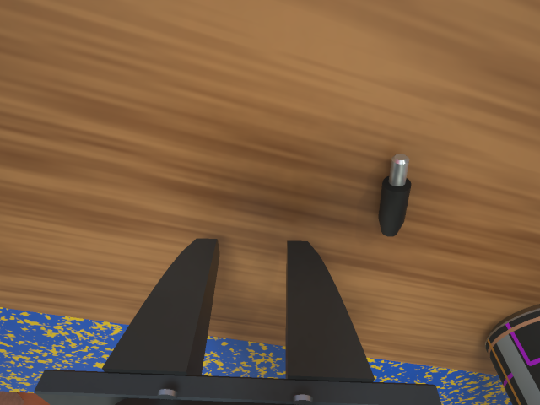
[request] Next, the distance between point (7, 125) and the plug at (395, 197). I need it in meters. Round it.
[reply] 0.13 m
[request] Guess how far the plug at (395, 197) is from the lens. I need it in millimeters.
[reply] 118 mm
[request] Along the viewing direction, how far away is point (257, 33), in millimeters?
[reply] 92 mm
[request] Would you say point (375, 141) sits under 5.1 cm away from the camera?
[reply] No
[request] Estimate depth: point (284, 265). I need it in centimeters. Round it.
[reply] 16 cm
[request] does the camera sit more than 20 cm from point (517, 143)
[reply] No
